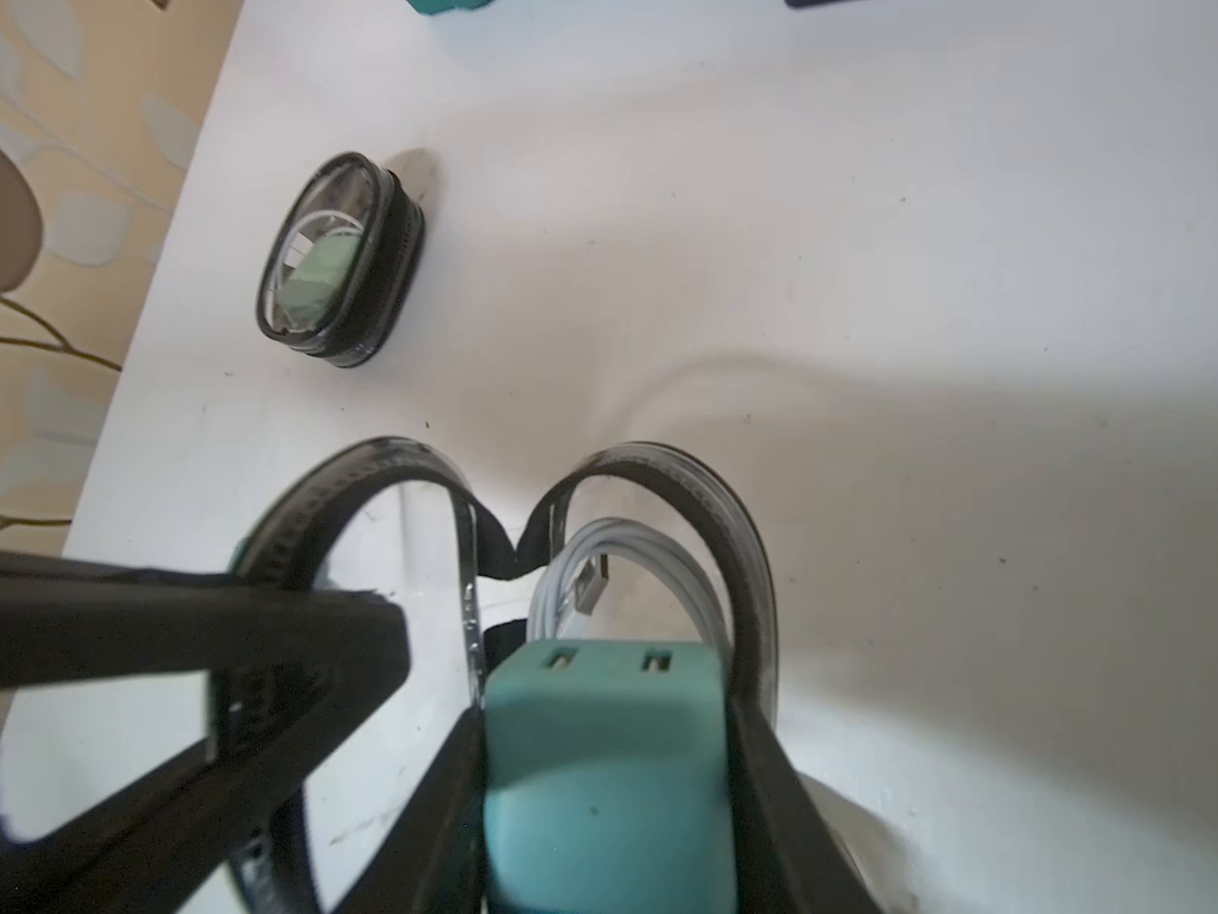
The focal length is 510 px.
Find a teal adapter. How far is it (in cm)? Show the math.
Location: (610, 835)
Edge pixels: (487, 776), (726, 776)
Span in the image = 726 - 487 = 239 px
True span: about 3.6 cm
Distance = focal length * true span / span in the image = 510 * 3.6 / 239 = 7.7 cm
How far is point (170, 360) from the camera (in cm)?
40.0
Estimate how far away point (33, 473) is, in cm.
45.1
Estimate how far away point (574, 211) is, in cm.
24.1
